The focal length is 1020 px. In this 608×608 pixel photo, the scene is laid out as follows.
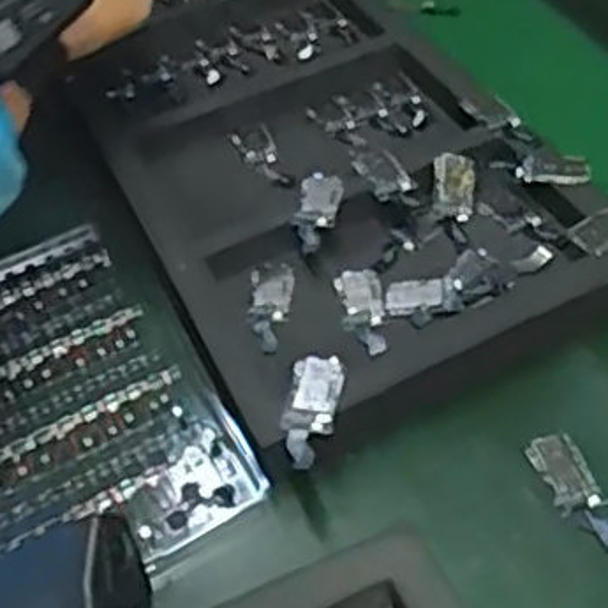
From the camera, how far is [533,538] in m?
0.442

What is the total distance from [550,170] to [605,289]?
0.086 metres

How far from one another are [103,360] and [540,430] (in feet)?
0.722

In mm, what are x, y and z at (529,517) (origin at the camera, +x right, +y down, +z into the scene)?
(97, 91, 448)

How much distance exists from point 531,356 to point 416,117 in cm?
20.1

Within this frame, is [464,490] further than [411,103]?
No

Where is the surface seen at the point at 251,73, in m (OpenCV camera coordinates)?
(-0.036, -0.156, 0.682)

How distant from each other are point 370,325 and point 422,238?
0.065 meters

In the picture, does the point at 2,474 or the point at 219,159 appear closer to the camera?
the point at 2,474

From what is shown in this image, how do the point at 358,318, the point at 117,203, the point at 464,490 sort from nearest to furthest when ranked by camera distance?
the point at 464,490, the point at 358,318, the point at 117,203

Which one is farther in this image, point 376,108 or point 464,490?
point 376,108

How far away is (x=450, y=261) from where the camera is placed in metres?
0.541

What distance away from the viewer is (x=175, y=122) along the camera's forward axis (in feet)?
2.088

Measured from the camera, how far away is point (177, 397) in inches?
20.07

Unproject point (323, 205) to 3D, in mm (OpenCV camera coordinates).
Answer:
(10, -53, 546)

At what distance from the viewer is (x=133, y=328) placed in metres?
0.545

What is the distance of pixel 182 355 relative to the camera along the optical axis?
52.5cm

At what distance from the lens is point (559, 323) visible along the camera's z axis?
1.598 feet

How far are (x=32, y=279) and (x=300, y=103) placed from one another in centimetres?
19.4

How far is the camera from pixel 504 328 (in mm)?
480

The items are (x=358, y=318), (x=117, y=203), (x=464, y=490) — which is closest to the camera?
(x=464, y=490)

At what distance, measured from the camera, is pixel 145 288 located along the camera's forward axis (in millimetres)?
560

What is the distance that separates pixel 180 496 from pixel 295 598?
0.285 ft
